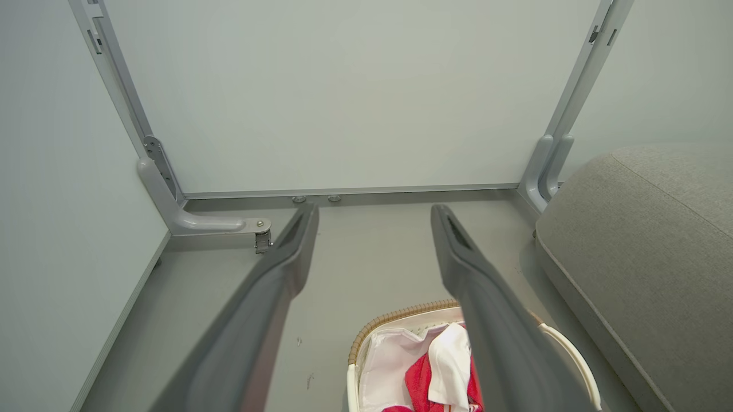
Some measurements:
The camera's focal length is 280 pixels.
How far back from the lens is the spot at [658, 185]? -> 40.0 centimeters
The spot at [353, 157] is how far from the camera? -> 70.2 centimeters
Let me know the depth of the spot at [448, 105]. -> 65.5 centimeters
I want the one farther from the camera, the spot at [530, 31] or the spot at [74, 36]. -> the spot at [530, 31]
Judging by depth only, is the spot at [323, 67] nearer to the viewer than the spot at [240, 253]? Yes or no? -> yes
